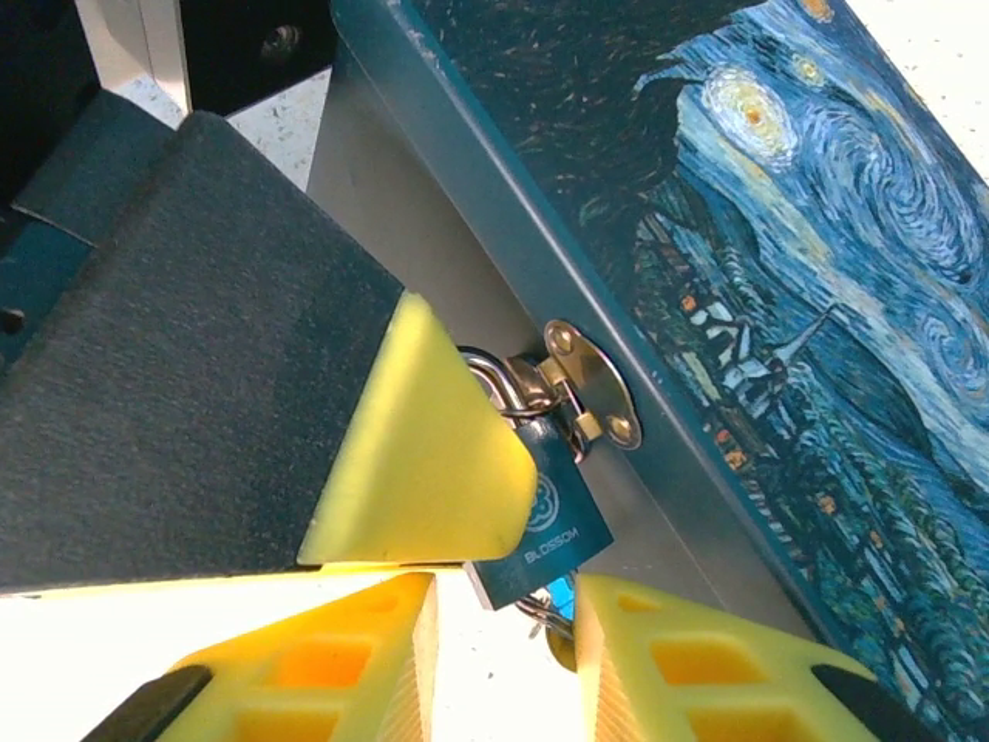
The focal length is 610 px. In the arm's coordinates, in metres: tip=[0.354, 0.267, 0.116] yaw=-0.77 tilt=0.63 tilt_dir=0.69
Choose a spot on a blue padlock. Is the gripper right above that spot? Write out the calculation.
Blue padlock: at (553, 518)
Where the gripper would land: (505, 601)
Offset right in the image: about 0.009 m
Offset up in the image: about 0.013 m
Image right, in the arm's axes = (cos(yaw), sin(yaw)) = (cos(-0.77), sin(-0.77)) = (0.718, -0.696)
Image up, in the arm's axes = (-sin(yaw), cos(yaw)) = (0.696, 0.718)
Move = offset right * image right + offset up * image up = 0.009 * (0.718, -0.696) + 0.013 * (0.696, 0.718) = (0.016, 0.003) m
Target = tip + move = (0.354, 0.267) + (0.016, 0.003) = (0.370, 0.270) m
Distance to move = sqrt(0.016^2 + 0.003^2) = 0.016 m
Lined up (within 0.02 m)? 0.016 < 0.02, so yes
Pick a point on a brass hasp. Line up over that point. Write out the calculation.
Brass hasp: at (589, 381)
Where the gripper would land: (505, 601)
Offset right in the image: about 0.014 m
Offset up in the image: about 0.034 m
Image right, in the arm's axes = (cos(yaw), sin(yaw)) = (cos(-0.77), sin(-0.77)) = (0.718, -0.696)
Image up, in the arm's axes = (-sin(yaw), cos(yaw)) = (0.696, 0.718)
Move = offset right * image right + offset up * image up = 0.014 * (0.718, -0.696) + 0.034 * (0.696, 0.718) = (0.034, 0.015) m
Target = tip + move = (0.354, 0.267) + (0.034, 0.015) = (0.388, 0.282) m
Distance to move = sqrt(0.034^2 + 0.015^2) = 0.037 m
Lined up to begin with (within 0.02 m)? 0.037 >= 0.02, so no
